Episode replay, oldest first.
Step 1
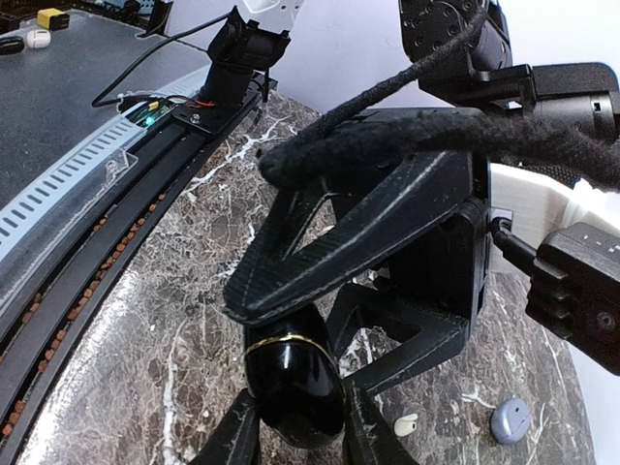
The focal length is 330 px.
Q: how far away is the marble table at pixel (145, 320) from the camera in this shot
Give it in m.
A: 0.215
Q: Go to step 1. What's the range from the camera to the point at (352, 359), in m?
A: 0.271
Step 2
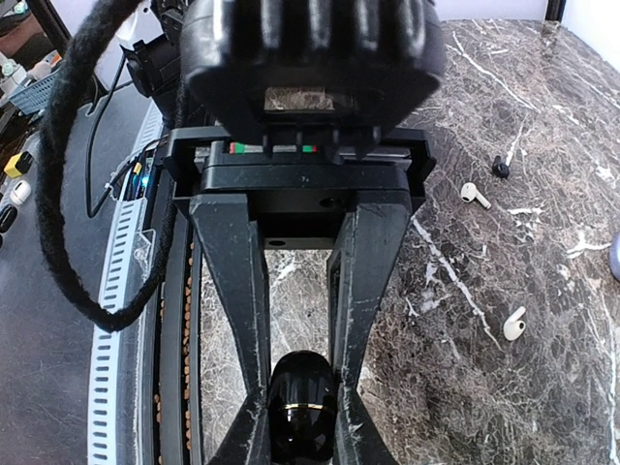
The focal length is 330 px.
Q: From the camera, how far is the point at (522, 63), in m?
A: 0.387
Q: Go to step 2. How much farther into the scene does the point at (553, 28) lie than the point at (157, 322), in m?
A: 0.151
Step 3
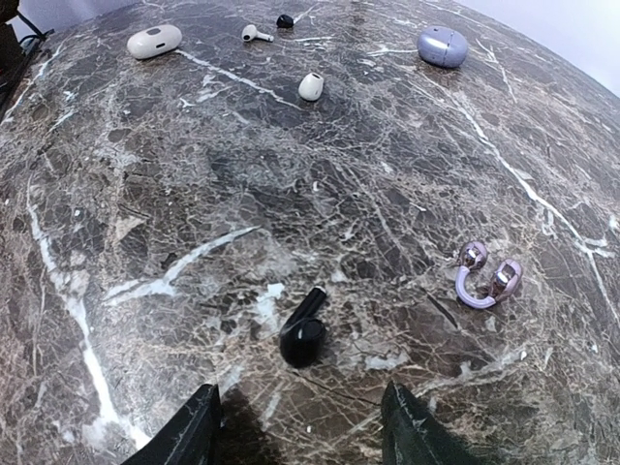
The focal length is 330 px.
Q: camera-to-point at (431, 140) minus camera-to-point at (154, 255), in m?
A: 0.050
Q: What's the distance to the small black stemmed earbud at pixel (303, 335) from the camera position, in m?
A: 0.100
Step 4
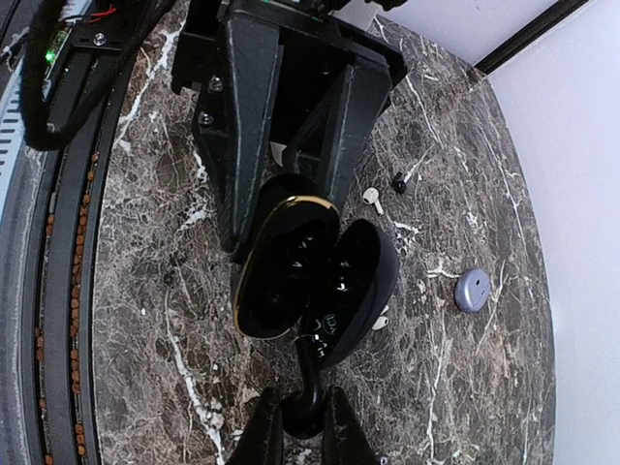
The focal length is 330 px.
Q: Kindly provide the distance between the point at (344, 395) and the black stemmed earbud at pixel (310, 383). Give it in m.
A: 0.011
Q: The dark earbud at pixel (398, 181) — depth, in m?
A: 0.377
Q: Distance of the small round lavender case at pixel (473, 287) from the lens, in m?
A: 0.362
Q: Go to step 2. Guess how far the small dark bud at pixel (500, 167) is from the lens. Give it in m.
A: 0.287
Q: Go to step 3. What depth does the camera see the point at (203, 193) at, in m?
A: 0.154
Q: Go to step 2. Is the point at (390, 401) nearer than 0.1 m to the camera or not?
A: no
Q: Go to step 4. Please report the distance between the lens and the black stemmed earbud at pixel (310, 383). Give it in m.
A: 0.089
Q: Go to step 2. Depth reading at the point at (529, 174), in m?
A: 0.288
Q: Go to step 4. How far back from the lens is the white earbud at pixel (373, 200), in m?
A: 0.351
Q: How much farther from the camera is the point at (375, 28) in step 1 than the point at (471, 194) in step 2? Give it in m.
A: 0.252
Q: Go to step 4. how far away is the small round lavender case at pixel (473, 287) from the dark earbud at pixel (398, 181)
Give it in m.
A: 0.159
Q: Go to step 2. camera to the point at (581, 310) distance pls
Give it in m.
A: 0.209
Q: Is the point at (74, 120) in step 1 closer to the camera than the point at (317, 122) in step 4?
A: no
